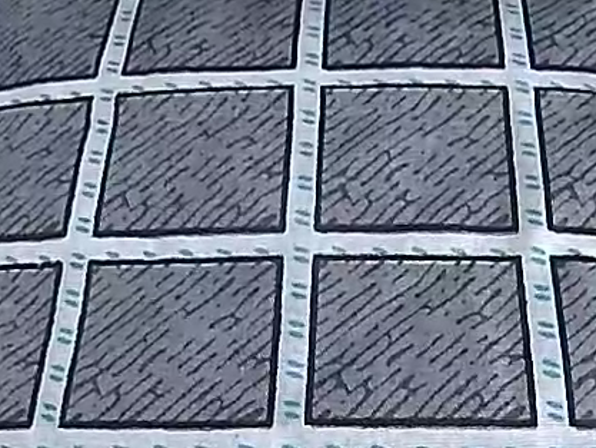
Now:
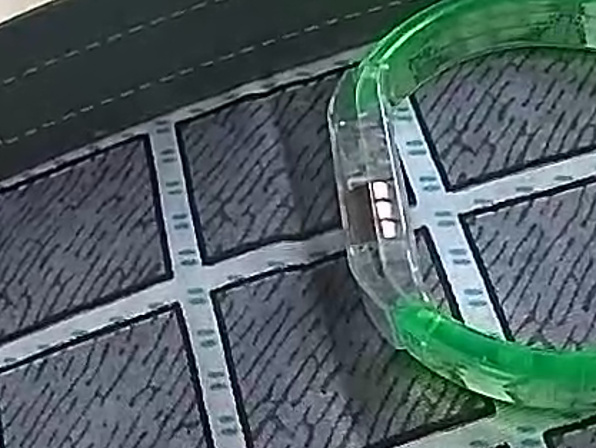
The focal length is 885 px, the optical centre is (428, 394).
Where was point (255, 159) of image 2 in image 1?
[581, 12]
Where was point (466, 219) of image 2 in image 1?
out of view
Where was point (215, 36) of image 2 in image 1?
out of view
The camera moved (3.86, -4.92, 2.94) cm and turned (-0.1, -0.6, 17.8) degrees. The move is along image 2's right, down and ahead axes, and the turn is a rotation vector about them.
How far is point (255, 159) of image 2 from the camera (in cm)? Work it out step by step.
Match in image 1: (581, 12)
Lens distortion: too large to triangulate
Estimated depth ~ 15.0 cm
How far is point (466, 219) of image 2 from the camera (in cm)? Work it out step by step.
Match in image 1: out of view, so can't triangulate
Estimated depth ~ 14.3 cm
